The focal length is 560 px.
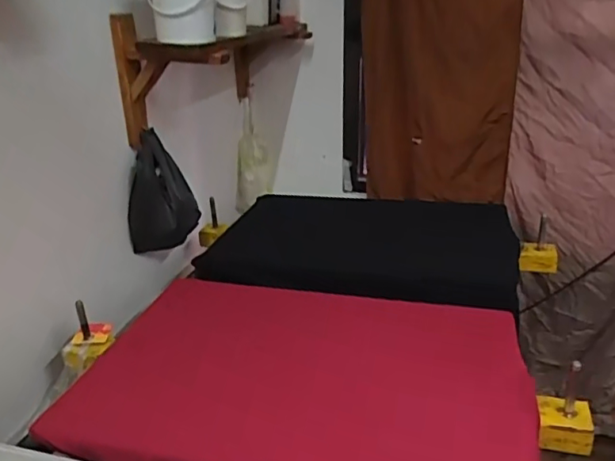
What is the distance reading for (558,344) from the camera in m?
1.518

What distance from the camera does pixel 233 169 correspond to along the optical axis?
1.610 m

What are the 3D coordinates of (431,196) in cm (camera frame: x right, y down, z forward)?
(33.7, -9.2, 152.9)

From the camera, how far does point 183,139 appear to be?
1.415 metres

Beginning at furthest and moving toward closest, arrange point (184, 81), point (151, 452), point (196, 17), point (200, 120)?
point (200, 120)
point (184, 81)
point (196, 17)
point (151, 452)

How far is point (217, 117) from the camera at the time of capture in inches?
59.61

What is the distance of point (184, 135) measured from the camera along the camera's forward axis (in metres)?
1.408

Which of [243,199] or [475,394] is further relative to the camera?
[243,199]

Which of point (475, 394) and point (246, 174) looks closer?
point (475, 394)

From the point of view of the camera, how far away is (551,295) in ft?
4.832

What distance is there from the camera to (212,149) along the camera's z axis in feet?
4.994

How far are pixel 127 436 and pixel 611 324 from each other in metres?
1.269

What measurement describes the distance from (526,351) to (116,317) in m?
1.108

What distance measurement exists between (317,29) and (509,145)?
0.588 m

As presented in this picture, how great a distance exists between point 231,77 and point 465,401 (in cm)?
108.9

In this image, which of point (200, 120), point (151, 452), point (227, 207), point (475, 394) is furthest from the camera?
point (227, 207)

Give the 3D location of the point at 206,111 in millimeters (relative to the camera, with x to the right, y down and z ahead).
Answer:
(-264, -311, 1469)

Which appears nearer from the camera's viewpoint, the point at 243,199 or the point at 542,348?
the point at 542,348

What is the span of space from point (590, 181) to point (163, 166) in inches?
39.14

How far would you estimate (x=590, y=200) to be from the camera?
1370mm

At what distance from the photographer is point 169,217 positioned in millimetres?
1180

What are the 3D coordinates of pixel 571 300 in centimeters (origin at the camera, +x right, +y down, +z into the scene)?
(67.5, 18.0, 144.2)

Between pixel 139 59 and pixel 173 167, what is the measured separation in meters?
0.219
